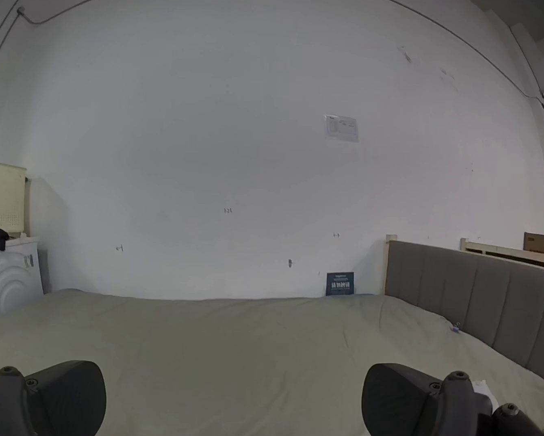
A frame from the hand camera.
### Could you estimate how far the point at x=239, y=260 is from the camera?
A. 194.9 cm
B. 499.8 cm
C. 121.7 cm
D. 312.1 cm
C.

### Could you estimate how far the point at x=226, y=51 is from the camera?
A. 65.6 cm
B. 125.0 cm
B.

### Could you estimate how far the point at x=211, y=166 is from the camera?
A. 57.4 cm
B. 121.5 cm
B.

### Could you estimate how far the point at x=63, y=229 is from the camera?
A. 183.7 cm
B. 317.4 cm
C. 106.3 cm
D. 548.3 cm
C.

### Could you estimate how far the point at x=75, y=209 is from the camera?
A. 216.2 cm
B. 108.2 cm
B.

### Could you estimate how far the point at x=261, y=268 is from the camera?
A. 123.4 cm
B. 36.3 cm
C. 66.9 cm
A.

